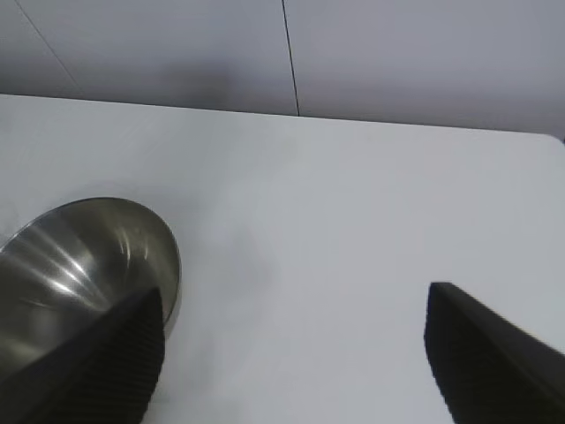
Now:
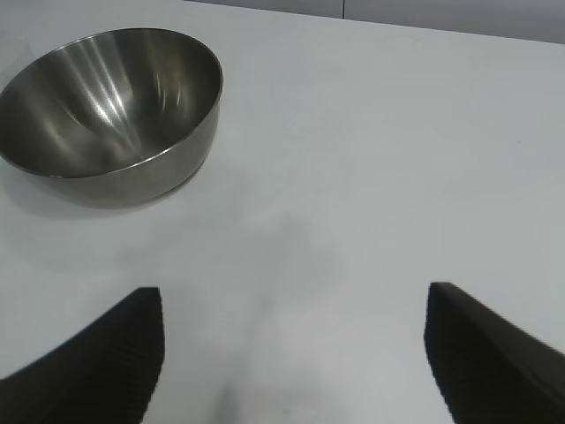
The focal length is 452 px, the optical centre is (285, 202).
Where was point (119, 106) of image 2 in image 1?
[79, 271]
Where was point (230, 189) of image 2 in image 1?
[195, 354]
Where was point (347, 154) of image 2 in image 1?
[302, 293]
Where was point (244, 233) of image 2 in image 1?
[212, 410]
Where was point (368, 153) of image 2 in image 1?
[322, 289]
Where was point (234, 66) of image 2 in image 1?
[185, 187]
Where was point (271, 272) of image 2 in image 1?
out of view
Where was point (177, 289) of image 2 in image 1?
out of view
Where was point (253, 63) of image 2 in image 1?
[203, 180]
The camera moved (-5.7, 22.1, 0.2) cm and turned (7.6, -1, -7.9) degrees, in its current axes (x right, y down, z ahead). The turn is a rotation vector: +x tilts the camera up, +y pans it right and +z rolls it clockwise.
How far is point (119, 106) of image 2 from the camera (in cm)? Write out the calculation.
Match in image 1: (79, 271)
Lens distortion: small
Corrected for the turn = (79, 271) rotated by (-7.6, 1, 7.9) degrees = (72, 304)
Disparity in y = 304 - 106 = 198 px
Pixels from centre = 304 - 202 = 102 px
Depth = (focal length * move down - pixels from centre * move ahead) / disparity = (452 * 22.1 - 102 * 0.2) / 198 = (9989.2 - 20.4) / 198 = 9968.8 / 198 = 50.3 cm
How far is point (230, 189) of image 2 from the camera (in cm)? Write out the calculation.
Match in image 1: (195, 354)
Lens distortion: small
Corrected for the turn = (195, 354) rotated by (-7.6, 1, 7.9) degrees = (173, 409)
Disparity in y = 409 - 189 = 220 px
Pixels from centre = 409 - 202 = 207 px
Depth = (focal length * move down - pixels from centre * move ahead) / disparity = (452 * 22.1 - 207 * 0.2) / 220 = (9989.2 - 41.4) / 220 = 9947.8 / 220 = 45.2 cm
